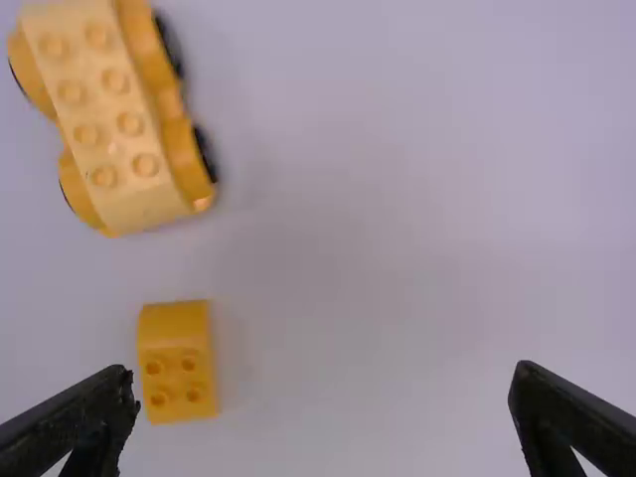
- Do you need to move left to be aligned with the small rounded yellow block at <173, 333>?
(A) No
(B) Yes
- B
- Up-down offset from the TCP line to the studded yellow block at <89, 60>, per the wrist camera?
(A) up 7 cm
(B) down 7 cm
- A
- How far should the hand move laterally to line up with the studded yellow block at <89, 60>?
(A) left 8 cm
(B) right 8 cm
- A
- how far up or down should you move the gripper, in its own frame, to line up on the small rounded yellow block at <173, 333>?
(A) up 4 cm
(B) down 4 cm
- B
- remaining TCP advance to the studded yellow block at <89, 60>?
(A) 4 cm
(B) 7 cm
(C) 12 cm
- B
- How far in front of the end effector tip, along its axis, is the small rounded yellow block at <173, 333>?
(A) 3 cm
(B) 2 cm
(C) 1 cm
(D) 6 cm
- D
